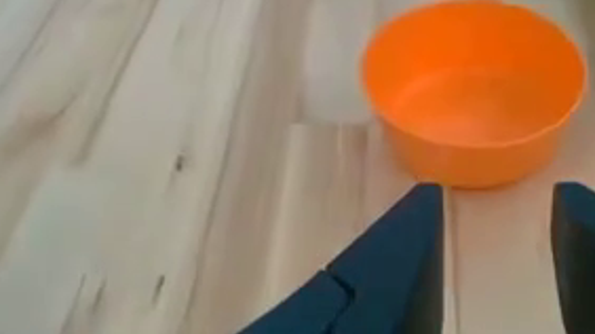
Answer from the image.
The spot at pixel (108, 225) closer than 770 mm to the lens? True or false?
true

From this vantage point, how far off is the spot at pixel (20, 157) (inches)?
16.4 in.

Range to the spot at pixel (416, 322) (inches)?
2.9 in, roughly.

